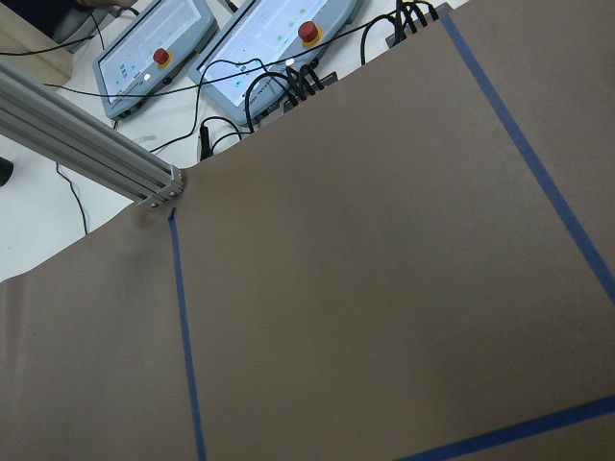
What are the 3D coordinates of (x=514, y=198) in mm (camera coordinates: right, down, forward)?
(176, -26, 381)

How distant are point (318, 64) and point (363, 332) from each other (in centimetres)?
45.4

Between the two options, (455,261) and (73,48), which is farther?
(73,48)

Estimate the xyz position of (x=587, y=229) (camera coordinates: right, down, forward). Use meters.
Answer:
(0.217, 0.000, 0.346)

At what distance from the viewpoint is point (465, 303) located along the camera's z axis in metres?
0.371

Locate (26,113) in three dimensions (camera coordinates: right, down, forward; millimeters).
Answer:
(-273, -112, 429)

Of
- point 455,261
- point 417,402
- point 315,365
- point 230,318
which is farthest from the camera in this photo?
point 230,318

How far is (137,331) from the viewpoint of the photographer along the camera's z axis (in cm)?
54.3

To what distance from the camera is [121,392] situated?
1.712ft

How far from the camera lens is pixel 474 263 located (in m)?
0.379

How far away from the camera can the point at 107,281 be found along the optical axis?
1.980 ft

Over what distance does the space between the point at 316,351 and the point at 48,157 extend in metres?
0.351

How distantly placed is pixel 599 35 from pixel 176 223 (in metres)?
0.495

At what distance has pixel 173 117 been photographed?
839mm

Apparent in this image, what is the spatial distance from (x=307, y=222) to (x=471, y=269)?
0.177 m

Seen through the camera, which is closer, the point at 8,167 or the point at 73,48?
the point at 8,167

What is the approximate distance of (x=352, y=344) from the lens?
1.332 feet

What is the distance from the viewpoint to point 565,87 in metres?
0.392

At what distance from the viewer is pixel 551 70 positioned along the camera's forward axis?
1.325 ft

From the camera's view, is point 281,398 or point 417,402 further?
point 281,398

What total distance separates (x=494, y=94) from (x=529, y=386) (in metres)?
0.263

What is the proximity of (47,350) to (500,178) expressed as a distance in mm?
615

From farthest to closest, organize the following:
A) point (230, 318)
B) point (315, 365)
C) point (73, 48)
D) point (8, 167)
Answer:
1. point (73, 48)
2. point (8, 167)
3. point (230, 318)
4. point (315, 365)
